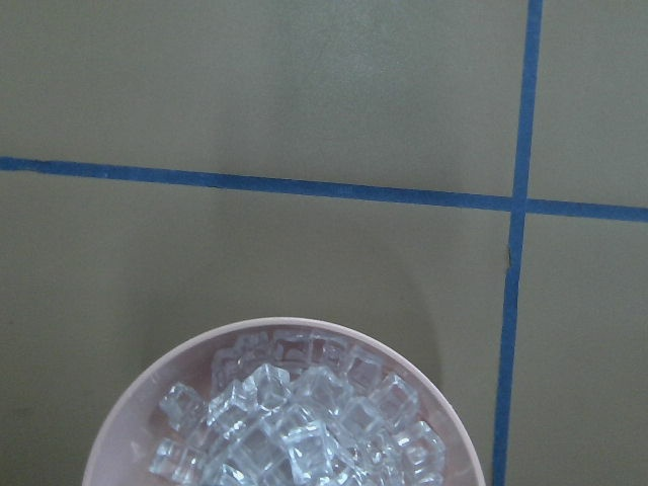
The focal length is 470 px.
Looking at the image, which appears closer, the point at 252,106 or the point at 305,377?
the point at 305,377

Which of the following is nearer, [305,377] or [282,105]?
[305,377]

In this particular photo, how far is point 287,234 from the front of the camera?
0.330 m

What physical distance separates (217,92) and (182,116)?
0.030 meters

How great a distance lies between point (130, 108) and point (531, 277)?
1.008 ft

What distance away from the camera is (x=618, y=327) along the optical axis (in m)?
0.329

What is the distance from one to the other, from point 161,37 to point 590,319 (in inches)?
14.28

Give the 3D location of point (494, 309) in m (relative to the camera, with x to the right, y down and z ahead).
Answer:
(0.119, 0.048, 0.329)

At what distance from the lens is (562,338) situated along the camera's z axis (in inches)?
12.93

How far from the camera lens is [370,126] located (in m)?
0.331

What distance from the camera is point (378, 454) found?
0.892 feet

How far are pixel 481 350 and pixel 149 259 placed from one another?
24.2 cm

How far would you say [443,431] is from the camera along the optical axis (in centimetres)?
25.4

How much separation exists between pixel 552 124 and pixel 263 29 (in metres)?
0.215

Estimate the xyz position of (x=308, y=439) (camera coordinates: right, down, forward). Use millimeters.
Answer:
(-10, 114, 268)

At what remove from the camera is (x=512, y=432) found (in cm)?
32.8

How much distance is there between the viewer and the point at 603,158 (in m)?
0.330

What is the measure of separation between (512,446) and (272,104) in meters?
0.293

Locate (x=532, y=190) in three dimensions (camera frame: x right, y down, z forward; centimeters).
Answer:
(14.6, -3.6, 33.0)

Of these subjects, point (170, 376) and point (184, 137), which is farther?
point (184, 137)

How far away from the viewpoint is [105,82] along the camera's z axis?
332 millimetres
